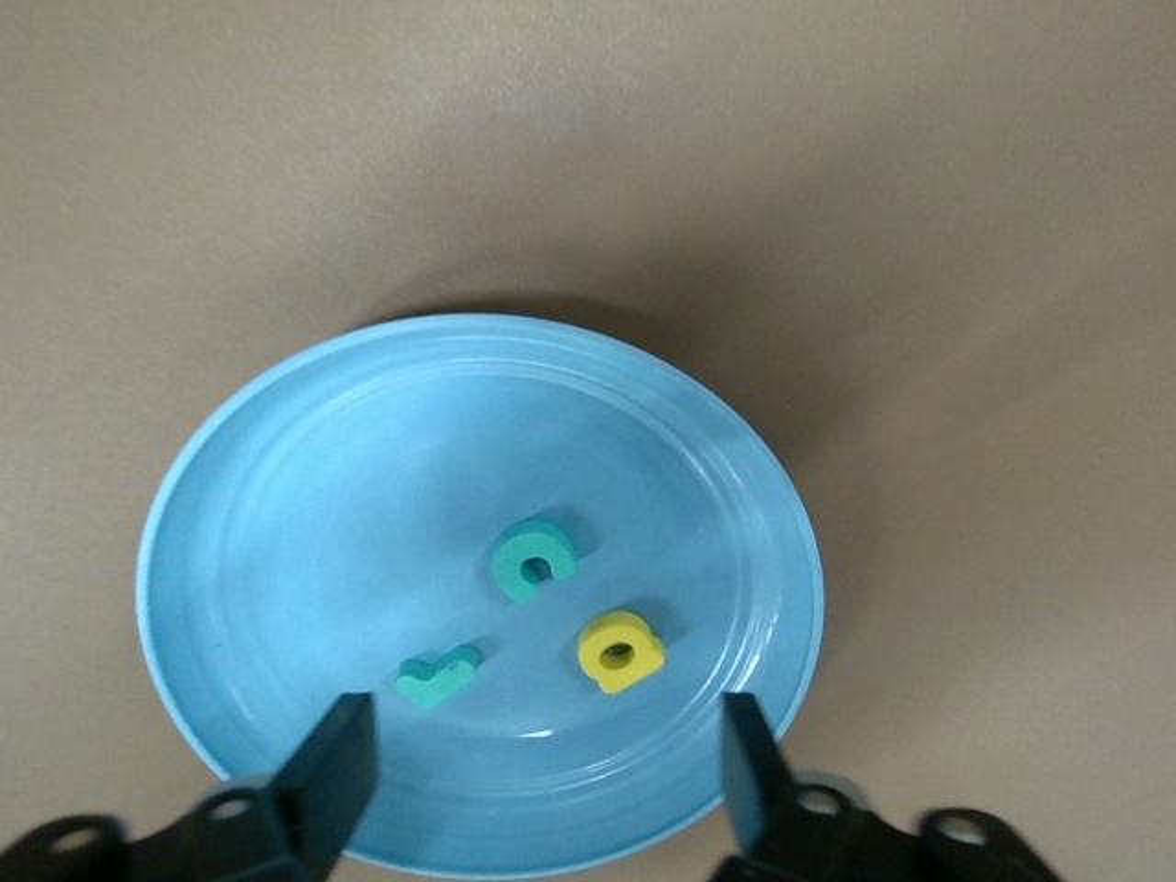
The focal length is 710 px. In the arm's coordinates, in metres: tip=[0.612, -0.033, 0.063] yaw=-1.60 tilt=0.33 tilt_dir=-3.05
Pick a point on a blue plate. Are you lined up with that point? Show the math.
Blue plate: pixel (296, 478)
Where the gripper would land: (551, 577)
Error right in the image ~ -0.072 m
Error up in the image ~ 0.033 m
Image right, in the arm's axes = (cos(yaw), sin(yaw)) = (cos(-1.60), sin(-1.60)) = (-0.029, -1.000)
Image up, in the arm's axes = (-sin(yaw), cos(yaw)) = (1.000, -0.029)
Move = error right * image right + error up * image up = -0.072 * (-0.029, -1.000) + 0.033 * (1.000, -0.029) = (0.035, 0.071) m
New position = tip + move = (0.612, -0.033) + (0.035, 0.071) = (0.647, 0.038) m
Distance to move = sqrt(0.035**2 + 0.071**2) = 0.079 m
Lined up (within 0.02 m)? 0.079 >= 0.02, so no
